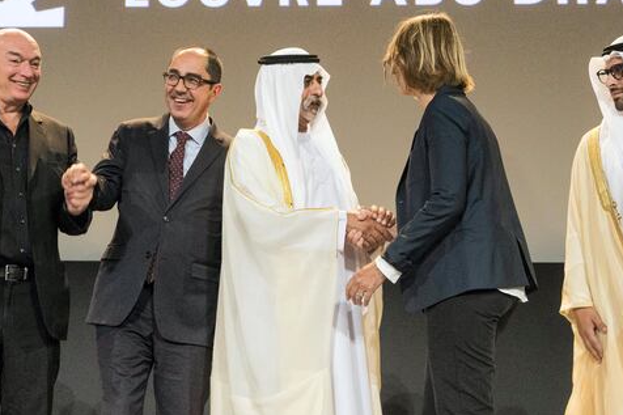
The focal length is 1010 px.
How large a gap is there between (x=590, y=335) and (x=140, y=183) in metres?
1.56

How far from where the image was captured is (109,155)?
355cm

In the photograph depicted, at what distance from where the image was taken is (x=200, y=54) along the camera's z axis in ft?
11.5

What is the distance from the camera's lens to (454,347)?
9.99ft

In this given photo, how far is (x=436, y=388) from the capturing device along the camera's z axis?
3.08 metres

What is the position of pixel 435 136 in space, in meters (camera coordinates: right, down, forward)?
(0.38, -0.22, 3.18)

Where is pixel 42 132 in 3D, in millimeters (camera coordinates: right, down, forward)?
(-939, -260, 3486)

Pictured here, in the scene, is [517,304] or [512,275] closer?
[512,275]

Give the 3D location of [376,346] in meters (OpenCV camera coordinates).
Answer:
(0.21, 0.45, 3.31)

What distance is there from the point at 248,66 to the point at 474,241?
1.84m

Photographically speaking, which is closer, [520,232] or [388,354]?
[520,232]

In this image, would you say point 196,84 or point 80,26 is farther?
point 80,26

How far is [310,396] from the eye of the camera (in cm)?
308

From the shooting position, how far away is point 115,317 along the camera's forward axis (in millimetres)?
3305

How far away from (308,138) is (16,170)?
100 centimetres

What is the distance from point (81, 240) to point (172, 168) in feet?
3.78

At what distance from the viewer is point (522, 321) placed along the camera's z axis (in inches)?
172

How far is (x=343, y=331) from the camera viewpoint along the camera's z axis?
10.6ft

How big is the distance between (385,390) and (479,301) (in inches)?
53.0

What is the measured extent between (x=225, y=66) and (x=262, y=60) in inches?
50.1

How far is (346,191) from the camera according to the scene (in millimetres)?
3405
